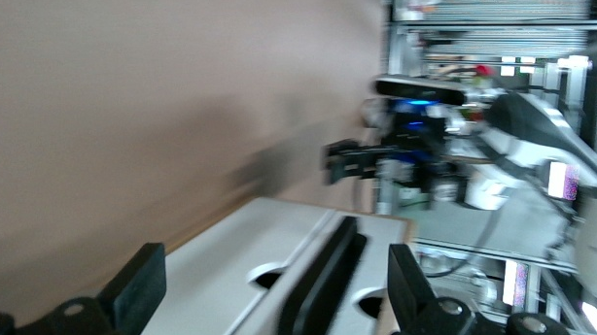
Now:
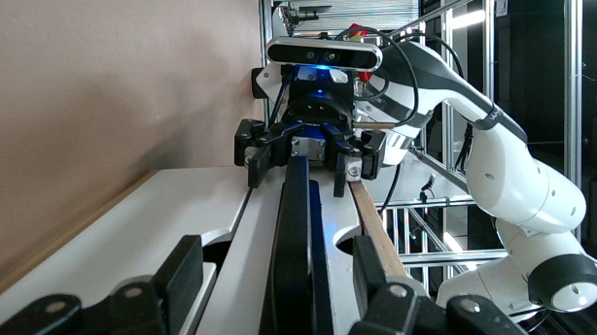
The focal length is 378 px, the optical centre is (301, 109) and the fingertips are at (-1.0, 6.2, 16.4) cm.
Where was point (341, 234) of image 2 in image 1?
[365, 292]
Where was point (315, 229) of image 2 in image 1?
[334, 282]
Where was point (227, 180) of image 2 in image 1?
[302, 218]
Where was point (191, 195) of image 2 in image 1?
[271, 226]
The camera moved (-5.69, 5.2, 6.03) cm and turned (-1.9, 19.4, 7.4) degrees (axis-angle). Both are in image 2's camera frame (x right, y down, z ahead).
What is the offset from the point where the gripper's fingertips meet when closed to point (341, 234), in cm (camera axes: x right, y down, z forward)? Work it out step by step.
Match in image 1: (365, 292)
Lens distortion: small
Corrected for the turn = (365, 292) rotated by (1.9, -19.4, -7.4) degrees = (258, 274)
Disparity in x = 258 - 341 = -83 px
Pixels from centre = 258 - 301 = -43 px
Depth = (focal length * move right - pixels from centre * move ahead) / disparity = (378 * (-5.69) - (-43) * 6.03) / (-83) = (-2150.82 - (-259.29)) / (-83) = -1891.53 / (-83) = 22.8 cm
Right of the camera = (x - centre x) * depth / focal length = (341 - 301) * 22.8 / 378 = 2.4 cm
Down from the camera = (y - centre y) * depth / focal length = (234 - 109) * 22.8 / 378 = 7.5 cm
Offset = (right, down, depth) - fingertips = (2.4, 7.5, 22.8) - (-1.0, 6.2, 16.4) = (3.4, 1.3, 6.4) cm
Between the fingers? no
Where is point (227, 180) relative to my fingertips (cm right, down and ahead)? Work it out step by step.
Match in image 1: (302, 218)
Lens distortion: small
Corrected for the turn = (302, 218) rotated by (1.9, -19.4, -7.4) degrees = (184, 217)
Disparity in x = 184 - 227 = -43 px
Pixels from centre = 184 - 301 = -117 px
Depth = (focal length * move right - pixels from centre * move ahead) / disparity = (378 * (-5.69) - (-117) * 6.03) / (-43) = (-2150.82 - (-705.51)) / (-43) = -1445.31 / (-43) = 33.6 cm
Right of the camera = (x - centre x) * depth / focal length = (227 - 301) * 33.6 / 378 = -6.6 cm
Down from the camera = (y - centre y) * depth / focal length = (180 - 109) * 33.6 / 378 = 6.3 cm
Offset = (right, down, depth) - fingertips = (-6.6, 6.3, 33.6) - (-1.0, 6.2, 16.4) = (-5.6, 0.1, 17.2) cm
Between the fingers? no
